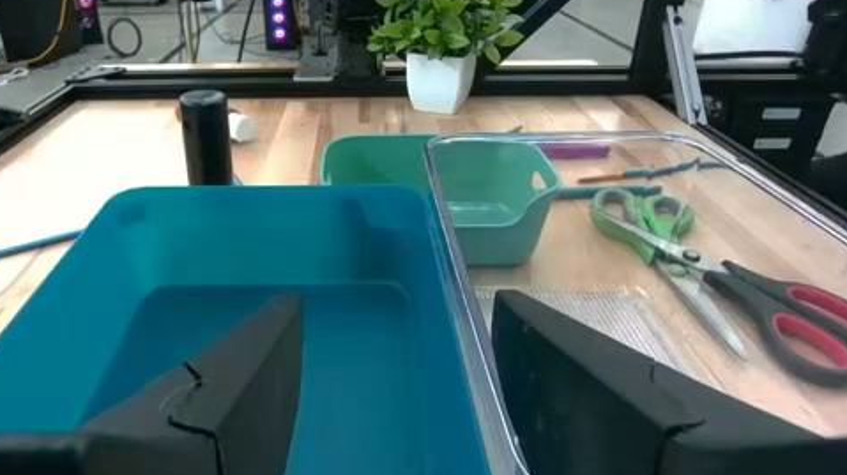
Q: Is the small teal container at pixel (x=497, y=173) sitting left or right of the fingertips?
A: Right
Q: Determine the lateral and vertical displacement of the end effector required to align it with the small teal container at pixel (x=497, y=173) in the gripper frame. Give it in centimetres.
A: Right 10.5 centimetres / down 6.9 centimetres
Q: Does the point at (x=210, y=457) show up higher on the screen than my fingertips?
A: No
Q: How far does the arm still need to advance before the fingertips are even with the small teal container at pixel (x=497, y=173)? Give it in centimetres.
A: 33.3 centimetres
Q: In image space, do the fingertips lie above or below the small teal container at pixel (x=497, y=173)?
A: Below
